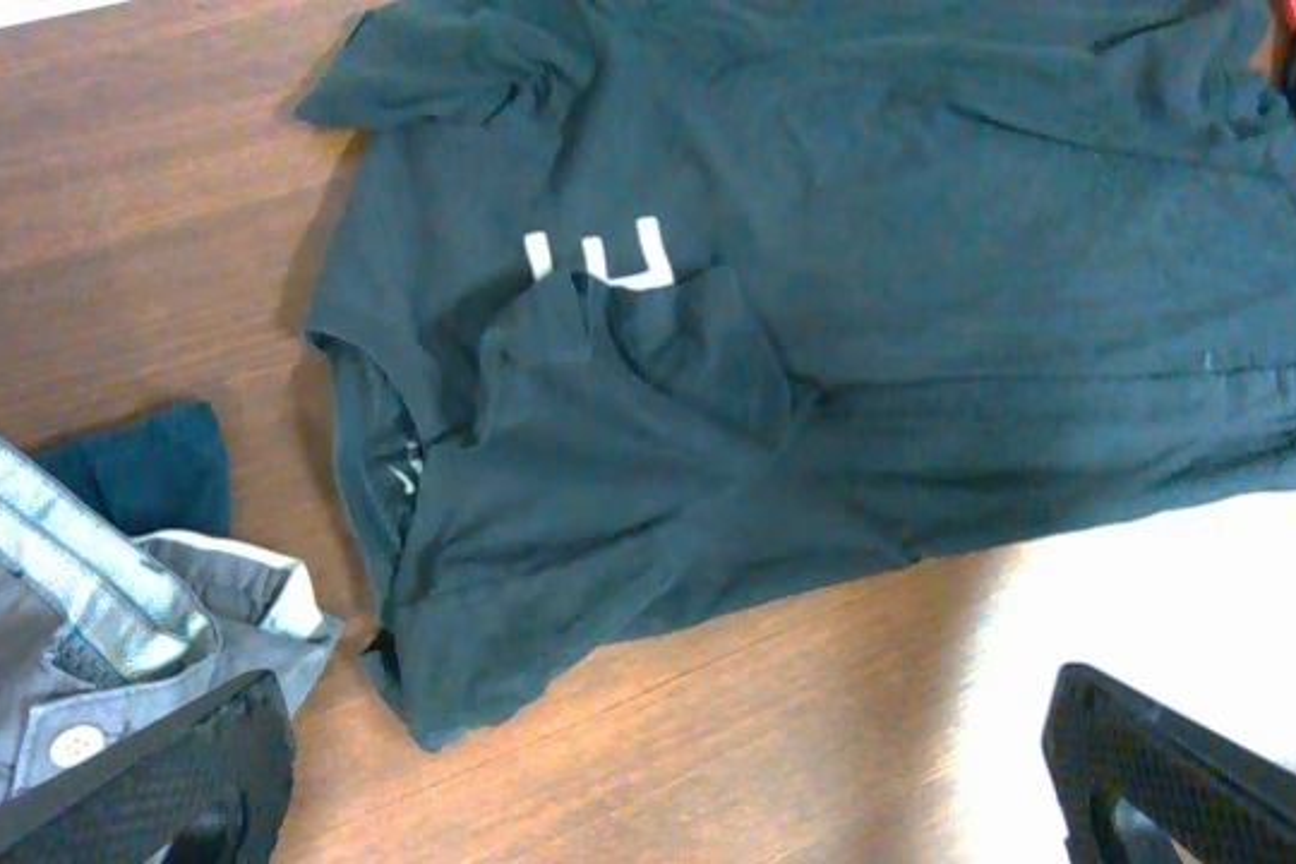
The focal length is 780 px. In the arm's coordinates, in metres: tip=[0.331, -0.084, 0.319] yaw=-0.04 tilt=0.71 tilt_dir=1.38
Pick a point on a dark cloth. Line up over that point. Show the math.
Dark cloth: at (147, 469)
Spot straight below the gripper: (591, 649)
Error right in the image ≈ -0.223 m
Error up in the image ≈ 0.085 m
Image right, in the arm's axes = (cos(yaw), sin(yaw)) = (cos(-0.04), sin(-0.04)) = (0.999, -0.040)
Image up, in the arm's axes = (-sin(yaw), cos(yaw)) = (0.040, 0.999)
Move = error right × image right + error up × image up = -0.223 × (0.999, -0.040) + 0.085 × (0.040, 0.999) = (-0.219, 0.094) m
New position = tip + move = (0.331, -0.084) + (-0.219, 0.094) = (0.112, 0.010) m
Length of the move = √((-0.219)² + 0.094²) = 0.238 m
Lined up to begin with (within 0.02 m)? 0.238 ≥ 0.02, so no
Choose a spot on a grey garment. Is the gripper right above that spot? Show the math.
Grey garment: at (78, 627)
Spot straight below the gripper: (591, 649)
Error right in the image ≈ -0.207 m
Error up in the image ≈ 0.009 m
Image right, in the arm's axes = (cos(yaw), sin(yaw)) = (cos(-0.04), sin(-0.04)) = (0.999, -0.040)
Image up, in the arm's axes = (-sin(yaw), cos(yaw)) = (0.040, 0.999)
Move = error right × image right + error up × image up = -0.207 × (0.999, -0.040) + 0.009 × (0.040, 0.999) = (-0.206, 0.017) m
New position = tip + move = (0.331, -0.084) + (-0.206, 0.017) = (0.125, -0.067) m
Length of the move = √((-0.206)² + 0.017²) = 0.207 m
Lined up (within 0.02 m)? 0.207 ≥ 0.02, so no
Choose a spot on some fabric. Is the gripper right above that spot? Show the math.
Fabric: at (834, 289)
Spot straight below the gripper: (591, 649)
Error right in the image ≈ 0.140 m
Error up in the image ≈ 0.210 m
Image right, in the arm's axes = (cos(yaw), sin(yaw)) = (cos(-0.04), sin(-0.04)) = (0.999, -0.040)
Image up, in the arm's axes = (-sin(yaw), cos(yaw)) = (0.040, 0.999)
Move = error right × image right + error up × image up = 0.140 × (0.999, -0.040) + 0.210 × (0.040, 0.999) = (0.148, 0.204) m
New position = tip + move = (0.331, -0.084) + (0.148, 0.204) = (0.479, 0.120) m
Length of the move = √(0.148² + 0.204²) = 0.252 m
Lined up (within 0.02 m)? 0.252 ≥ 0.02, so no
